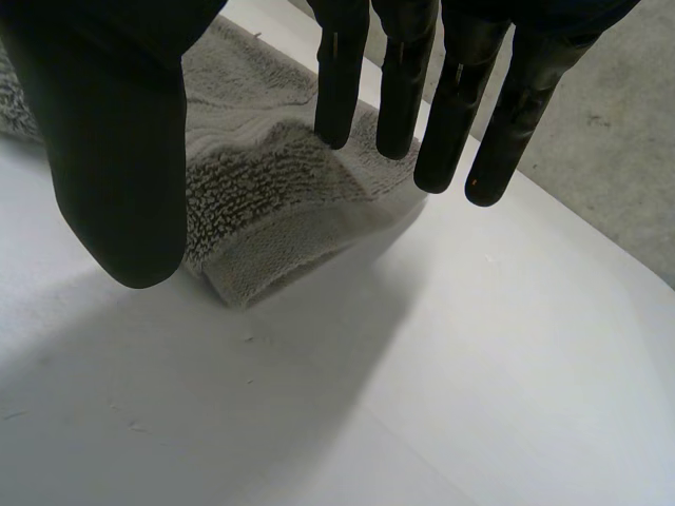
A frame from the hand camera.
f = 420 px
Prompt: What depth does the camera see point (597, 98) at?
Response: 20.8 inches.

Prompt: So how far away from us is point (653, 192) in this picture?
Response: 21.3 inches.

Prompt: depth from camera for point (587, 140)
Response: 21.7 inches.

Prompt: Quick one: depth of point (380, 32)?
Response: 23.8 inches.

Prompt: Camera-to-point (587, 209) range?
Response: 22.8 inches.

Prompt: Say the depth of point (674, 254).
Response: 21.9 inches.

